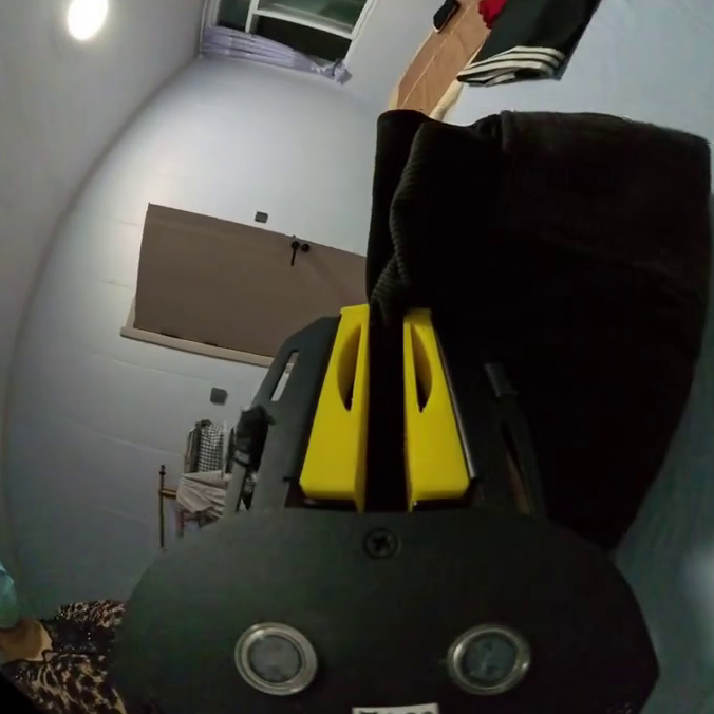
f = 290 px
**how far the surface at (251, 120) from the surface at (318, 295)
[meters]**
2.23 metres

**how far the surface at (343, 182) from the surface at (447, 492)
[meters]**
3.09 metres

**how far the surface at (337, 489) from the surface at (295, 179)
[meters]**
3.01 metres

